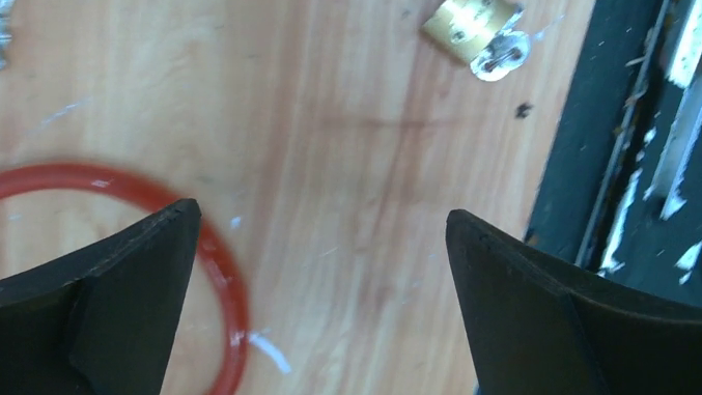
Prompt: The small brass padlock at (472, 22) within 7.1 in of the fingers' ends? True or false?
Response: true

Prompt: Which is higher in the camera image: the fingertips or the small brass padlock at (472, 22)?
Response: the small brass padlock at (472, 22)

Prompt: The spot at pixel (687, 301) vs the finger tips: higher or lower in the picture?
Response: lower

